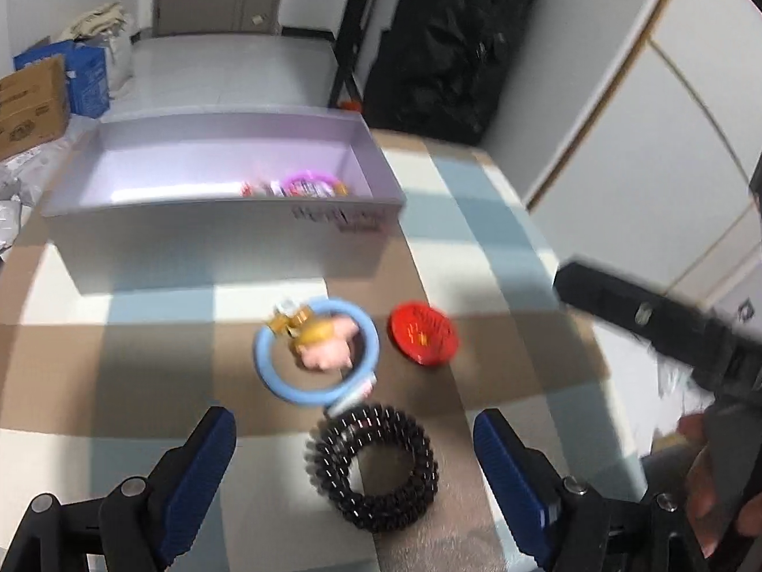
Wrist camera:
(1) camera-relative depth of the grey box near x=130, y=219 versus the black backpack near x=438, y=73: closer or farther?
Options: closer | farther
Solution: closer
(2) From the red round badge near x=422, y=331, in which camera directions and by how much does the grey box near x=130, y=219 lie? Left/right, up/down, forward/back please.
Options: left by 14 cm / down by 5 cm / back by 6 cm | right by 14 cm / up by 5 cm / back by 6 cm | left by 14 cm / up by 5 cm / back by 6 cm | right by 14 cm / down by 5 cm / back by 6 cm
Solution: left by 14 cm / up by 5 cm / back by 6 cm
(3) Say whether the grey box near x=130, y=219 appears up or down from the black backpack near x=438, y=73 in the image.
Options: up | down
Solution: down
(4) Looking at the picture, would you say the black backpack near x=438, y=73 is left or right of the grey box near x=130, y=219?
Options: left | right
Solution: right
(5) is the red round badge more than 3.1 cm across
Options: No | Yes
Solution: Yes
